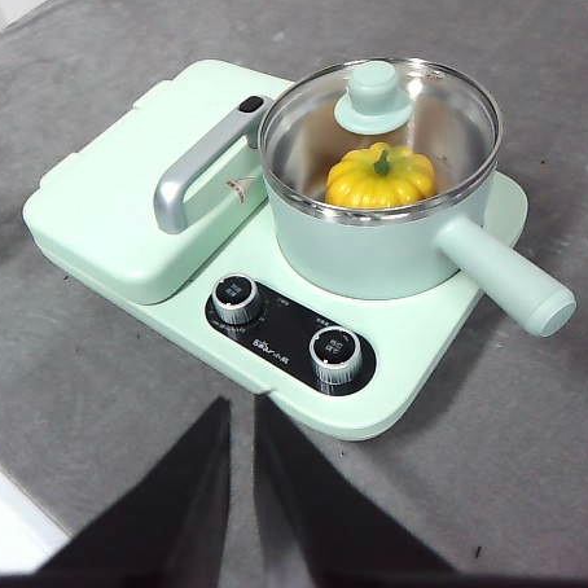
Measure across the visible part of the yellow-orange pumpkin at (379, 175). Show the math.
Physical span: about 7.7 cm
Edges: (327, 175), (435, 175)
Span in pixels = 435 - 327 = 108 px
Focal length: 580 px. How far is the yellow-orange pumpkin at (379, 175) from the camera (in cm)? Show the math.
Distance from the camera = focal length * physical span / span in pixels = 580 * 7.7 / 108 = 41.4 cm
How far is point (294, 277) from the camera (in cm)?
44.0
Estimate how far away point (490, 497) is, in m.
0.371
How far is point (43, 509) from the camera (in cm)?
41.9
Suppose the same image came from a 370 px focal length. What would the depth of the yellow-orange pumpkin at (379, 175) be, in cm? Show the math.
Distance from the camera = focal length * physical span / span in pixels = 370 * 7.7 / 108 = 26.4 cm
